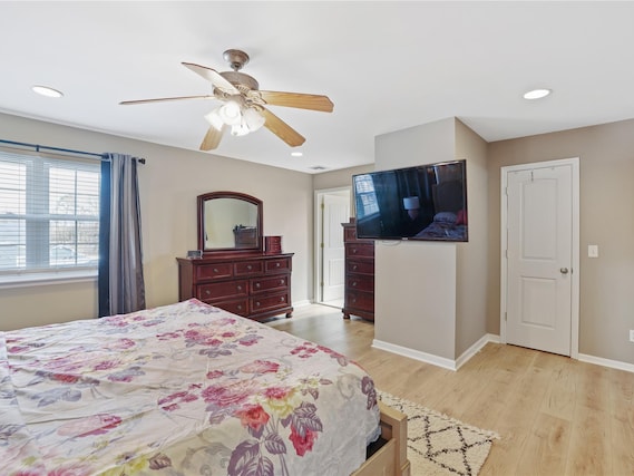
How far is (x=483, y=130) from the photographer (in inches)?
128

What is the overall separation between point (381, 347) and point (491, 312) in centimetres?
142

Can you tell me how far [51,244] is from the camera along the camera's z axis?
3.09 metres

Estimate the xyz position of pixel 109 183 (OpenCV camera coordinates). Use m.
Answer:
(-2.19, -0.58, 3.30)

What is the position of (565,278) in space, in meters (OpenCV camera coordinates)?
(2.61, 0.42, 3.22)

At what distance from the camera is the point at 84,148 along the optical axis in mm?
3243

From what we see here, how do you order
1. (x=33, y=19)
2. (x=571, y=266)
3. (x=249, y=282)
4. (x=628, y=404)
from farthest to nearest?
(x=249, y=282) → (x=571, y=266) → (x=628, y=404) → (x=33, y=19)

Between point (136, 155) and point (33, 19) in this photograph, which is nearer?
point (33, 19)

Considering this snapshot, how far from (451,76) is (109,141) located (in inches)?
136

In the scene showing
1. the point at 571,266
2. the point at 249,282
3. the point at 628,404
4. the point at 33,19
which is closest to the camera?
the point at 33,19

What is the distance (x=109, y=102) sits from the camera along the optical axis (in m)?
2.57

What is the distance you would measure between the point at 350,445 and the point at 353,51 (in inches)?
80.0

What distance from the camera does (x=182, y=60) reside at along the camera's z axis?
1935 mm

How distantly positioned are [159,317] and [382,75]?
2.35m

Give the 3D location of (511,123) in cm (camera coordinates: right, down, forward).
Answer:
(192, -113, 302)

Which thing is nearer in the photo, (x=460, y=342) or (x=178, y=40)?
(x=178, y=40)

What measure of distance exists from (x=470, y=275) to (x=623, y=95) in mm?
1894

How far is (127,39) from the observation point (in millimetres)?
1739

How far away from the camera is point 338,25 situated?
5.29ft

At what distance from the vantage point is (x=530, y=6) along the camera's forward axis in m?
1.46

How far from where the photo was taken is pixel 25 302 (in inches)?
113

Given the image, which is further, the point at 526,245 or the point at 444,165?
the point at 526,245

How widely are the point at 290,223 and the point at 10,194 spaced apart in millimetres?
3404
